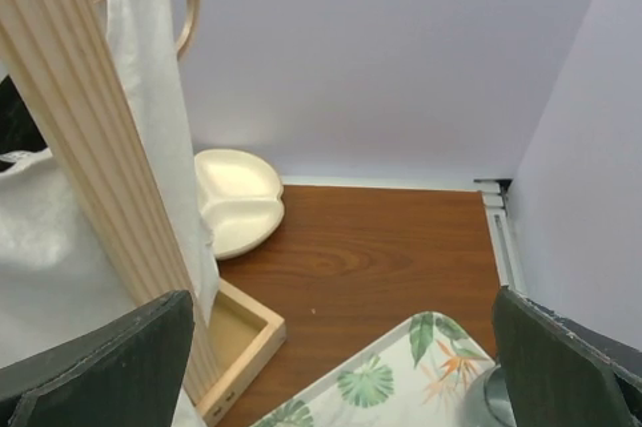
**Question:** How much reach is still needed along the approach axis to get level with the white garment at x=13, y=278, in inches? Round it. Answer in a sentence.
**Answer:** The forward offset of the white garment at x=13, y=278 from the gripper's fingertips along the gripper's axis is 3 inches.

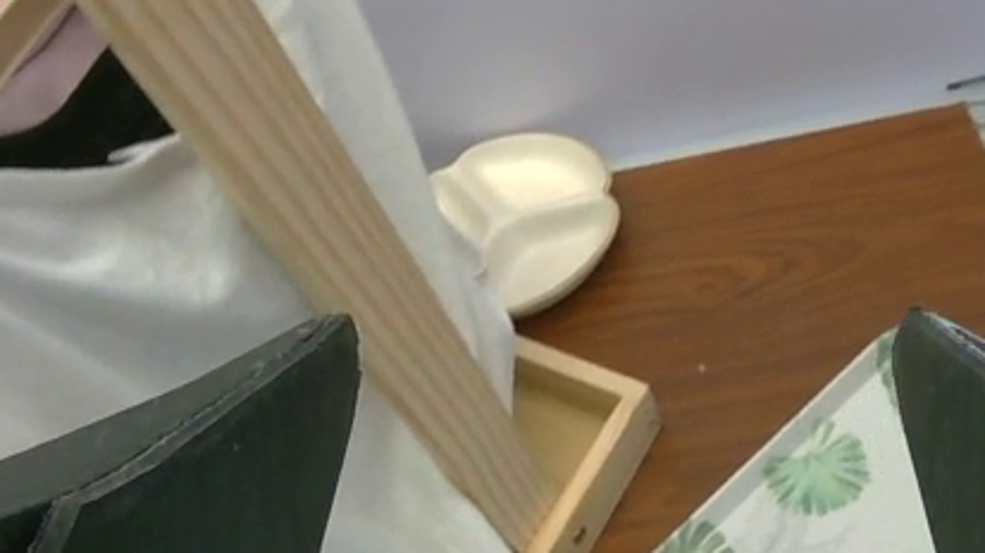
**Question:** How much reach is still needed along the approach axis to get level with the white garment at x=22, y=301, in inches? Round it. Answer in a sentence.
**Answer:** The forward offset of the white garment at x=22, y=301 from the gripper's fingertips along the gripper's axis is 3 inches.

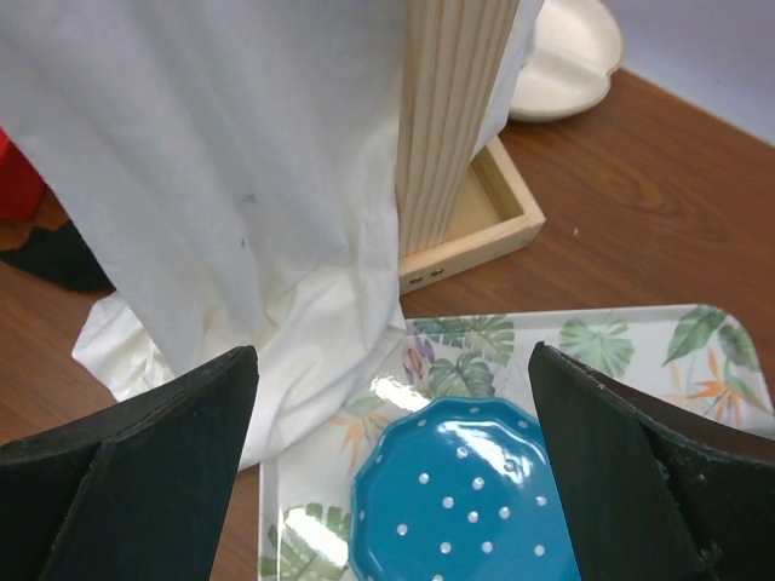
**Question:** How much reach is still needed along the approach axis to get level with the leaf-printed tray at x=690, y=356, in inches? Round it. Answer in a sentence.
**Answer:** The forward offset of the leaf-printed tray at x=690, y=356 from the gripper's fingertips along the gripper's axis is 6 inches.

